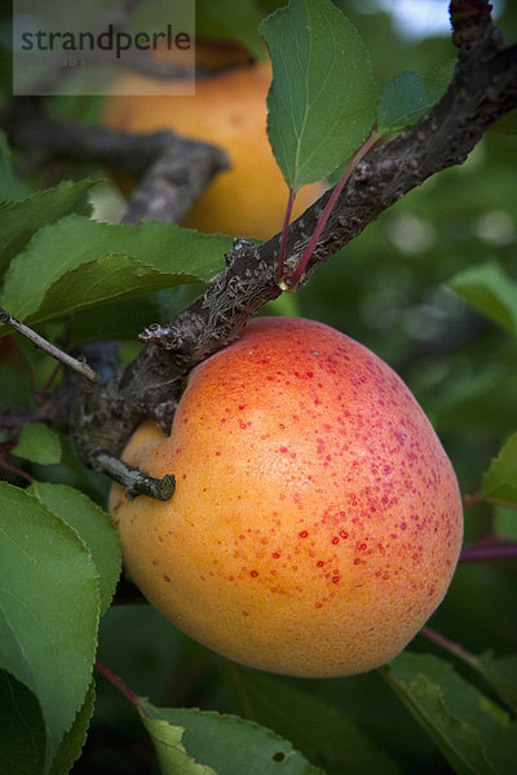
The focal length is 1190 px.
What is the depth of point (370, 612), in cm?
16.8
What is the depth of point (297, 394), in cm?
16.8
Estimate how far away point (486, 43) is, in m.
0.142
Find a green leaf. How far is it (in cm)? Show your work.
Pixel: (87, 531)
Edge pixels: (49, 482), (118, 580)
Size in the image = √((118 - 49)² + (580 - 482)²) = 120 px
Actual size ≈ 1.8 cm
Distance from the camera = focal length · actual size / size in the image = 1190 · 1.8 / 120 = 17.9 cm
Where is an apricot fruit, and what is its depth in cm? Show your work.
Pixel: (294, 506)
Edge pixels: (260, 318), (327, 674)
Size in the image = √((327 - 260)² + (674 - 318)²) = 362 px
Actual size ≈ 5.1 cm
Distance from the camera = focal length · actual size / size in the image = 1190 · 5.1 / 362 = 16.8 cm
